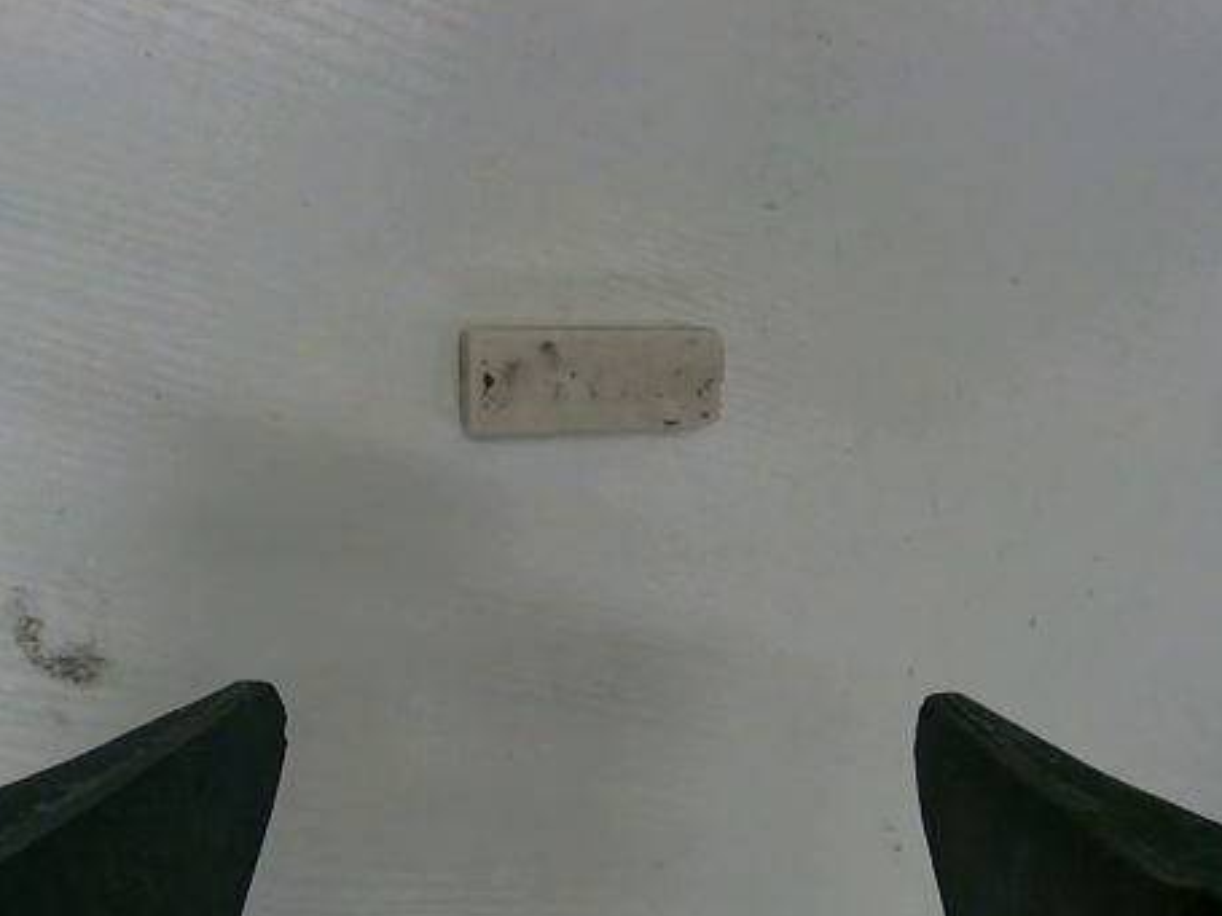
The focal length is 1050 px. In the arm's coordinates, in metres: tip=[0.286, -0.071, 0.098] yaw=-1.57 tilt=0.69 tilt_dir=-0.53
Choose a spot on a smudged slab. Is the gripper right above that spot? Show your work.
Smudged slab: pixel (592, 380)
Spot straight below the gripper: (455, 559)
Error right in the picture ≈ 0.026 m
Error up in the picture ≈ 0.038 m
Picture right, in the arm's axes = (cos(yaw), sin(yaw)) = (cos(-1.57), sin(-1.57)) = (0.001, -1.000)
Picture up, in the arm's axes = (-sin(yaw), cos(yaw)) = (1.000, 0.001)
Move = error right * picture right + error up * picture up = 0.026 * (0.001, -1.000) + 0.038 * (1.000, 0.001) = (0.038, -0.026) m
Goal = tip + move = (0.286, -0.071) + (0.038, -0.026) = (0.324, -0.097) m
Distance to move = sqrt(0.038^2 + (-0.026)^2) = 0.046 m
Lined up (within 0.02 m)? 0.046 >= 0.02, so no
